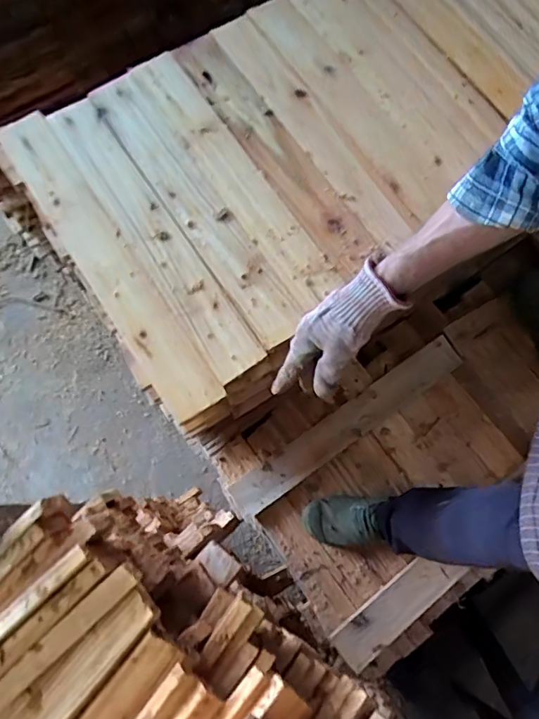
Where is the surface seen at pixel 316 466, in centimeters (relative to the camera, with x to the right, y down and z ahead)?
(9.5, 21.2, 103.1)

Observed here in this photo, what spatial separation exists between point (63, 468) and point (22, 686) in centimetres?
156.9

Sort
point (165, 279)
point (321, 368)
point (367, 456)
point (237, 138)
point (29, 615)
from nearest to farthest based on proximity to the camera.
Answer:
point (321, 368) → point (29, 615) → point (165, 279) → point (237, 138) → point (367, 456)

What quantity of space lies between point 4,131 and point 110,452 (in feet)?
5.370

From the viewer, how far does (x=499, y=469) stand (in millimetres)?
1071

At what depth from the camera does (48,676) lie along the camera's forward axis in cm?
62.6

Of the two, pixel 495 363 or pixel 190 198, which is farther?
pixel 495 363

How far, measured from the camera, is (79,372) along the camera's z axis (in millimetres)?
2363

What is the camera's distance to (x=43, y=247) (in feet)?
5.882

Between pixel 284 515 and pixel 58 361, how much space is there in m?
1.735

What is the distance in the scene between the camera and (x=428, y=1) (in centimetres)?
86.5

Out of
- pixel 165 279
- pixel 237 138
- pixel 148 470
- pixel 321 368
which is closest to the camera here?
pixel 321 368

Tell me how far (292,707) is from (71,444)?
5.951ft

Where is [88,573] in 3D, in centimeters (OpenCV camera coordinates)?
(-21.1, 24.8, 60.2)

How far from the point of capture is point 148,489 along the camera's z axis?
2.168 metres

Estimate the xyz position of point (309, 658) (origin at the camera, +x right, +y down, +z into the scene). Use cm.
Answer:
(5.7, 42.0, 72.6)

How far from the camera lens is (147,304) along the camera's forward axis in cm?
69.5

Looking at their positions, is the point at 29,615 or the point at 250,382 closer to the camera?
the point at 29,615

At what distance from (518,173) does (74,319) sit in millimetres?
2339

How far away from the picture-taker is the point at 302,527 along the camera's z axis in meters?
1.006

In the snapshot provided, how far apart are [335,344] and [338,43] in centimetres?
57.9

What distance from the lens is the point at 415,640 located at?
0.952 meters

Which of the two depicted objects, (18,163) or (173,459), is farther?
(173,459)
